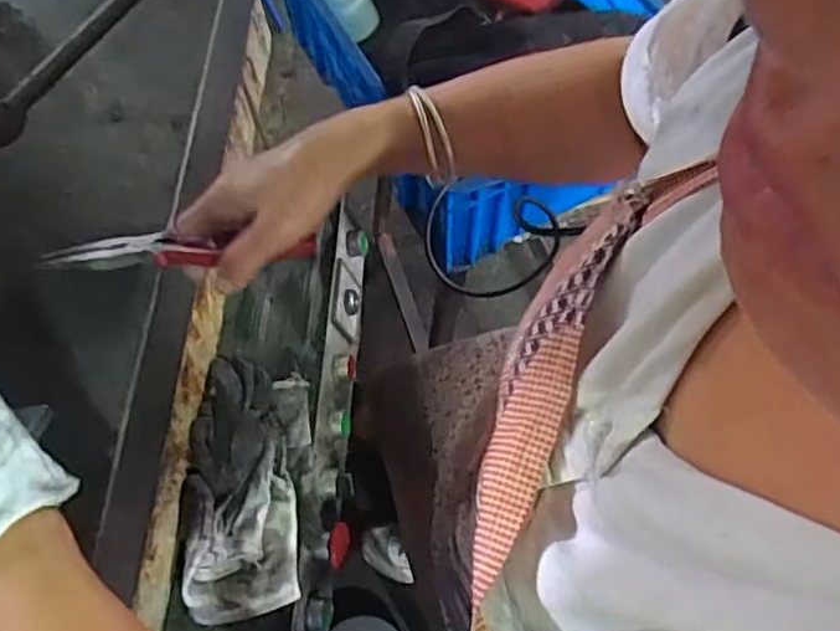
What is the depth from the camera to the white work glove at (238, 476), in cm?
52.9
